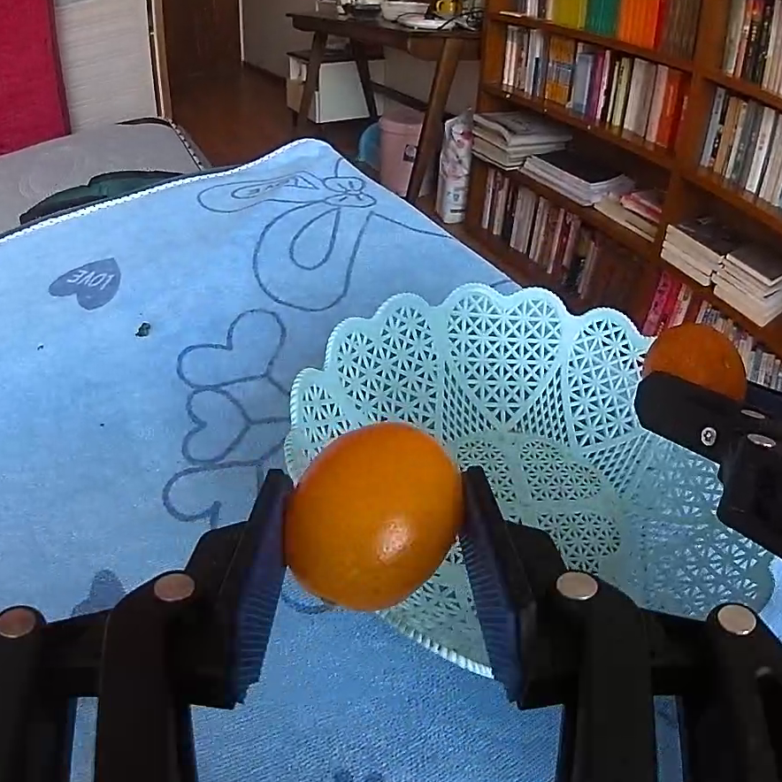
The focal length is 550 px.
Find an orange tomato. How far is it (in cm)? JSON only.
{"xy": [378, 504], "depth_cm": 10.3}
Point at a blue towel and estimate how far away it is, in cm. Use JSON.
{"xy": [28, 421], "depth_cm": 27.5}
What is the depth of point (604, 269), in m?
1.497
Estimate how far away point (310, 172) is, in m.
0.541
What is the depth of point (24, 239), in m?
0.451
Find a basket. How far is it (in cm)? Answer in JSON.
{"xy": [525, 388], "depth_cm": 28.9}
